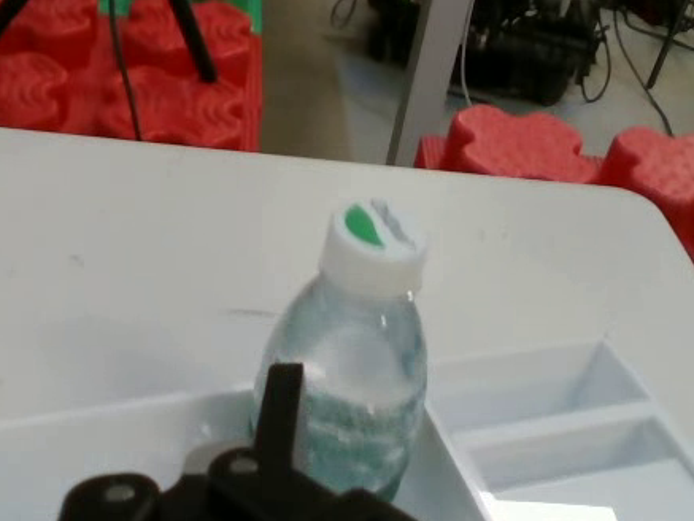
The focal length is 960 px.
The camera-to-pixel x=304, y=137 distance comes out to 1724 millimetres.
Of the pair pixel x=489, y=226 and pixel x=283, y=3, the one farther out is pixel x=283, y=3.
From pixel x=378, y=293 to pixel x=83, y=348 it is 252 millimetres.
